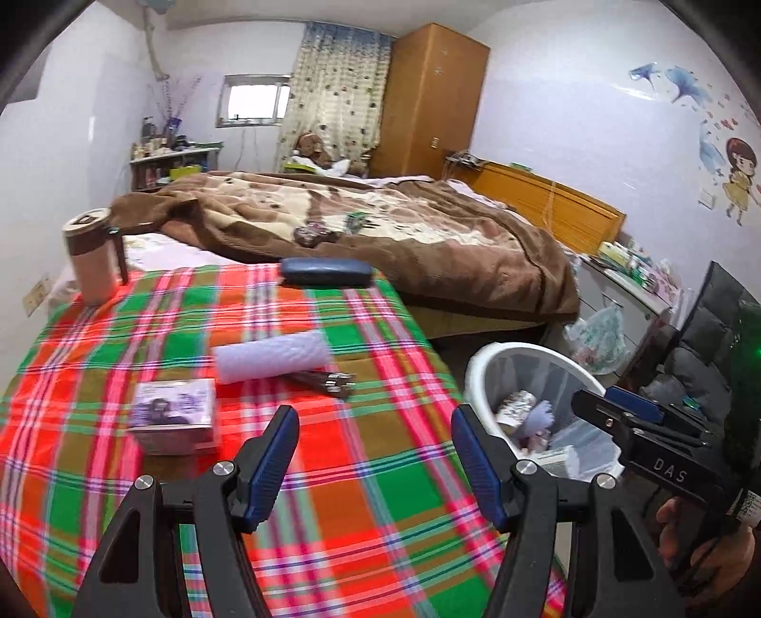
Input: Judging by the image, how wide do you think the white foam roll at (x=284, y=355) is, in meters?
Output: 0.034 m
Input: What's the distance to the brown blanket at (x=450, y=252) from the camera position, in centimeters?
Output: 78.0 cm
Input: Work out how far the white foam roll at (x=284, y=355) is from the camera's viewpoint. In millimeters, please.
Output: 243 mm
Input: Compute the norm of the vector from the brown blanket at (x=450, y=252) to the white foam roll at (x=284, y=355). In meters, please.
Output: 0.656 m
